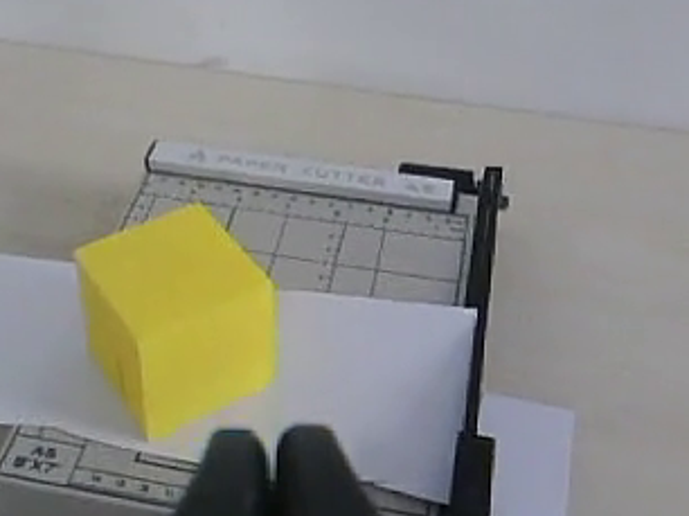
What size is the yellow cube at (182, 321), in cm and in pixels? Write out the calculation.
Real span ≈ 8.5 cm
Opposite edges: (137, 226), (223, 407)
Span in the image = sqrt((223 - 137)^2 + (407 - 226)^2) = 200 px
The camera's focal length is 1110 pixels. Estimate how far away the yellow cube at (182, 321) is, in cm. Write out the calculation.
Depth = focal length * real span / span in the image = 1110 * 8.5 / 200 = 47.2 cm
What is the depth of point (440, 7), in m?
0.68
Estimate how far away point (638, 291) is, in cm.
58.3
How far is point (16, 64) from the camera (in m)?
0.75
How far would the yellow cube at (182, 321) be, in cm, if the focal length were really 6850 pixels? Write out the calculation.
Depth = focal length * real span / span in the image = 6850 * 8.5 / 200 = 291.1 cm
